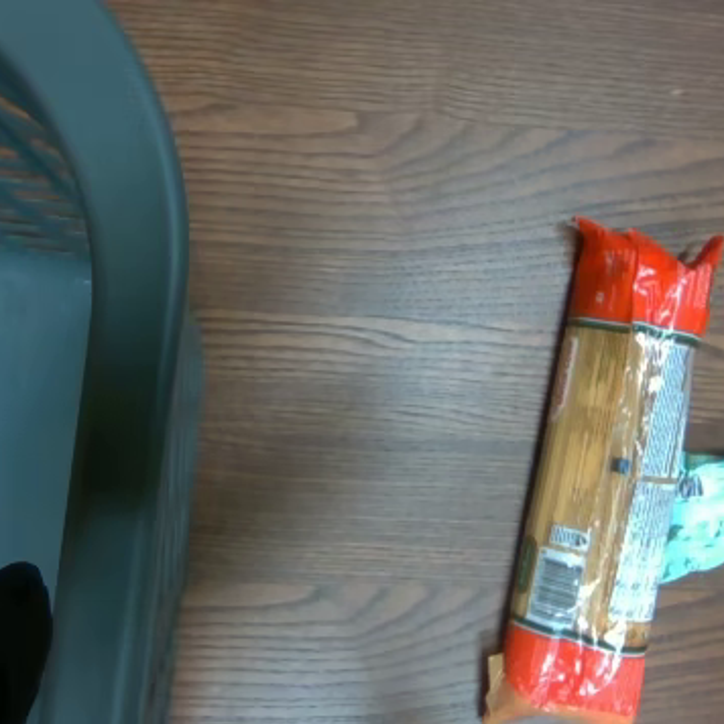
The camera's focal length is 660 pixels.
In a straight line, how far is the long orange-ended pasta pack located at column 568, row 668 from the fingertips?

33.0 centimetres

